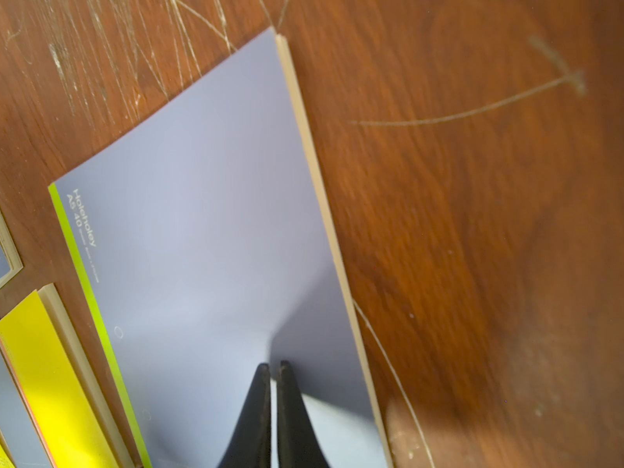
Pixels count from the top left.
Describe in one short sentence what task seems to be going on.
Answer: A gripper seems to be reaching for a notebook on a table.
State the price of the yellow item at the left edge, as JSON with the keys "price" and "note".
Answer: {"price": null, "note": "The price can't be told from the photo."}
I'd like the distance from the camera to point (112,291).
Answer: I'd estimate 131 millimetres.
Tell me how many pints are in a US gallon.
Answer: 8 pints
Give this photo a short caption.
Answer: Notebooks on a scratched wooden table
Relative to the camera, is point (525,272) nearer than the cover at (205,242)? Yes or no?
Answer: yes
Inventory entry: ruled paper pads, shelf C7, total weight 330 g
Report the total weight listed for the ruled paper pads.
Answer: 330 g
